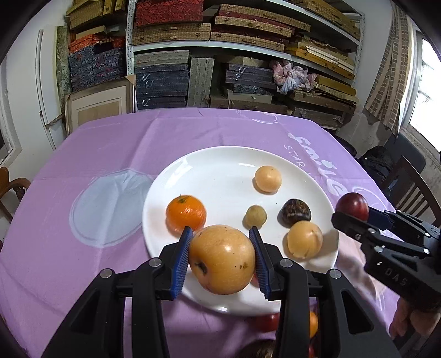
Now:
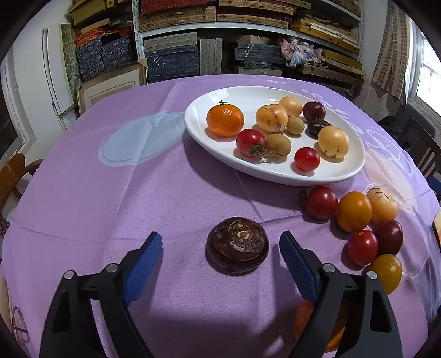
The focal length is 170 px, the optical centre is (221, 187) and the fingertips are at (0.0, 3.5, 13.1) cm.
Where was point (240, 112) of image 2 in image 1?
[203, 208]
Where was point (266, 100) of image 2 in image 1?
[243, 165]
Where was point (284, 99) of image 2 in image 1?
[262, 170]
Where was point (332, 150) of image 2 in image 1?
[300, 253]
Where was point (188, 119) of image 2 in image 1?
[147, 207]
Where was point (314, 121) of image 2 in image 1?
[289, 208]
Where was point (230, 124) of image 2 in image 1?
[190, 223]
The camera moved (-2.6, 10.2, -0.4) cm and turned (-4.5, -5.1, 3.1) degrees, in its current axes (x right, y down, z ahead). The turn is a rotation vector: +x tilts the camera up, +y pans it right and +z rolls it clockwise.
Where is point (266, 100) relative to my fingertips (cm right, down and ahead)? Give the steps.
In image 1: (243, 165)
Lens distortion: too large to triangulate
Estimated depth ~ 28.5 cm
Right of the camera ~ 8.7 cm
Down from the camera ~ -16.7 cm
Offset = (right, down, depth) - fingertips = (8.7, -16.7, 28.5) - (0.0, 3.5, 13.1) = (8.7, -20.2, 15.4) cm
Between the fingers? no
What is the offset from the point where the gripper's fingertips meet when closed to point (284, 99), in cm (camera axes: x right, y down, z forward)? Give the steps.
In image 1: (262, 170)
Lens distortion: too large to triangulate
Estimated depth ~ 24.8 cm
Right of the camera ~ 10.8 cm
Down from the camera ~ -15.1 cm
Offset = (right, down, depth) - fingertips = (10.8, -15.1, 24.8) - (0.0, 3.5, 13.1) = (10.8, -18.6, 11.7) cm
Between the fingers? no
